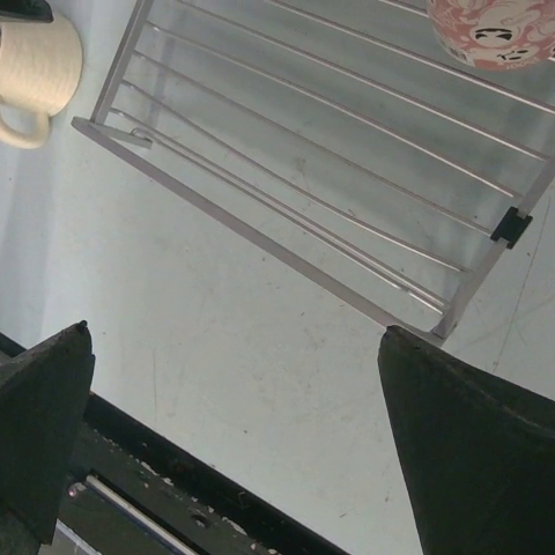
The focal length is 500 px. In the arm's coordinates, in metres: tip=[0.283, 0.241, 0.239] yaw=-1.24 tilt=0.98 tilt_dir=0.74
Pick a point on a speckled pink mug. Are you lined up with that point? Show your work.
Speckled pink mug: pixel (496, 34)
Going straight down, the gripper lands at: (403, 294)
Error right in the picture ~ 0.062 m
Error up in the picture ~ 0.129 m
Picture right, in the arm's axes = (cos(yaw), sin(yaw)) = (cos(-1.24), sin(-1.24)) = (0.325, -0.946)
Picture up, in the arm's axes = (-sin(yaw), cos(yaw)) = (0.946, 0.325)
Move = error right * picture right + error up * picture up = 0.062 * (0.325, -0.946) + 0.129 * (0.946, 0.325) = (0.142, -0.017) m
Goal = tip + move = (0.283, 0.241) + (0.142, -0.017) = (0.425, 0.224) m
Length of the move = sqrt(0.142**2 + (-0.017)**2) = 0.143 m
Lined up (within 0.02 m)? 0.143 >= 0.02, so no
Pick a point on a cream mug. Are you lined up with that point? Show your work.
Cream mug: pixel (20, 68)
Going straight down, the gripper lands at: (403, 294)
Error right in the picture ~ -0.310 m
Error up in the picture ~ 0.194 m
Picture right, in the arm's axes = (cos(yaw), sin(yaw)) = (cos(-1.24), sin(-1.24)) = (0.325, -0.946)
Picture up, in the arm's axes = (-sin(yaw), cos(yaw)) = (0.946, 0.325)
Move = error right * picture right + error up * picture up = -0.310 * (0.325, -0.946) + 0.194 * (0.946, 0.325) = (0.083, 0.356) m
Goal = tip + move = (0.283, 0.241) + (0.083, 0.356) = (0.366, 0.597) m
Length of the move = sqrt(0.083**2 + 0.356**2) = 0.366 m
Lined up (within 0.02 m)? 0.366 >= 0.02, so no
